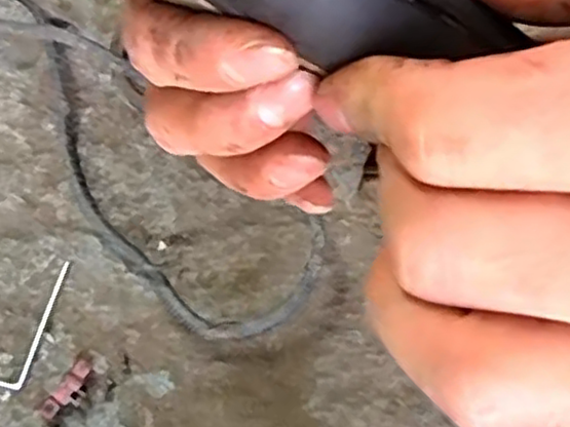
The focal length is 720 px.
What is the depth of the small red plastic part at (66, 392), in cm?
43.1
